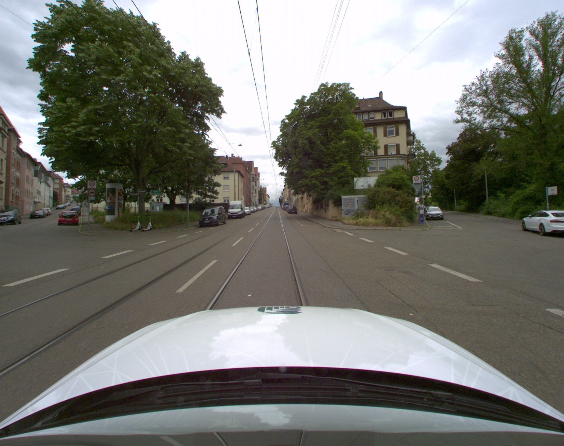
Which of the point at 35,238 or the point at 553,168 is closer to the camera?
the point at 35,238

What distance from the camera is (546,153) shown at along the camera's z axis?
25201mm

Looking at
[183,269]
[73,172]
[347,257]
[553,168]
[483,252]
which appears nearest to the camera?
[183,269]

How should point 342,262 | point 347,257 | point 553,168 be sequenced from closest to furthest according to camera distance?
point 342,262
point 347,257
point 553,168

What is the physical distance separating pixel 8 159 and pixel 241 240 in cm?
5031

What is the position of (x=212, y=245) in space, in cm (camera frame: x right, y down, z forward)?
(-292, 91, 1104)

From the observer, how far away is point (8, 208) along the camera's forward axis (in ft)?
131

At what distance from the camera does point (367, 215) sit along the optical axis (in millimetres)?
22485

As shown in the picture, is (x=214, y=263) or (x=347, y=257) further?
(x=347, y=257)

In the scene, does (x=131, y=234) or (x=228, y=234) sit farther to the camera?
(x=131, y=234)

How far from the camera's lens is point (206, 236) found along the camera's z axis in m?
14.7

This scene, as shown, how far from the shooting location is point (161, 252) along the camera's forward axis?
9397 millimetres

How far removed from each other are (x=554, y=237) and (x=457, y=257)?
1005 cm

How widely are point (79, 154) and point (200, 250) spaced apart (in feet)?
54.4

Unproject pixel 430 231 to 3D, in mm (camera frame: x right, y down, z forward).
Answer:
(9349, 482, 17004)

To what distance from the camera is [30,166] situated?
56.3 m

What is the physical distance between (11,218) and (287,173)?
1253 inches

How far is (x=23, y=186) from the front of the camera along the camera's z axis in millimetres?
50534

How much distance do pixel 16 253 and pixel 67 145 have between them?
8639 millimetres

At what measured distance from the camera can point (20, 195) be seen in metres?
50.1

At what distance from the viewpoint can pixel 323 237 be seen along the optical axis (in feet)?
44.5

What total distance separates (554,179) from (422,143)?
142 ft

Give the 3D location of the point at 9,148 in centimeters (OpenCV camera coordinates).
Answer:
(-4289, -1159, 3978)
